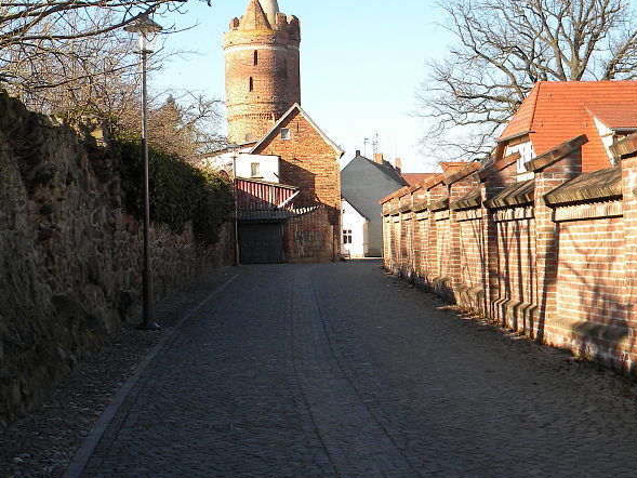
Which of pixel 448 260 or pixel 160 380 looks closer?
pixel 160 380

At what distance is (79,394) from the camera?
9.61 meters

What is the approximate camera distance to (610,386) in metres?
9.67

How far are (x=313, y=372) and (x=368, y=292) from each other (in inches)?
563

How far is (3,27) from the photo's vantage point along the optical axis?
38.3 feet

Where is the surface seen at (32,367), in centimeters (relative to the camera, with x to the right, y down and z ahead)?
(-276, 124, 908)

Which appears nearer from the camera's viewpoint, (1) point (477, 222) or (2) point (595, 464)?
(2) point (595, 464)

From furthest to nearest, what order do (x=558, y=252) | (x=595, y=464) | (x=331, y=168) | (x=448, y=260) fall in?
1. (x=331, y=168)
2. (x=448, y=260)
3. (x=558, y=252)
4. (x=595, y=464)

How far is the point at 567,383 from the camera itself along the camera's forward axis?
9.99 metres

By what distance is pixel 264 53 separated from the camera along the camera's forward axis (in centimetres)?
7243

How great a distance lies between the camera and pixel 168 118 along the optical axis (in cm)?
3365

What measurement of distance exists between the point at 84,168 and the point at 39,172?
3.62 m

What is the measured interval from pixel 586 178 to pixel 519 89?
32.3m

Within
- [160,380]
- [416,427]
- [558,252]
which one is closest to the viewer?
[416,427]

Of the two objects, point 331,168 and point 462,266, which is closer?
point 462,266

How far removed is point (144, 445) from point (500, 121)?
124ft

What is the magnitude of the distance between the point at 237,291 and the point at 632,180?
58.6 ft

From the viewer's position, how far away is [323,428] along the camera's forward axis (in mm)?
7898

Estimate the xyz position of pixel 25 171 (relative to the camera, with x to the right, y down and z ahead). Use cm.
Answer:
(-353, -81, 1119)

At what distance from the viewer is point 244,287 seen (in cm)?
2885

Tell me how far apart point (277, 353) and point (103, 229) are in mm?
4632

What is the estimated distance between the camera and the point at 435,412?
8562mm

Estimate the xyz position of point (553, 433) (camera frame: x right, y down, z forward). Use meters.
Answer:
(1.82, 1.51, 7.63)
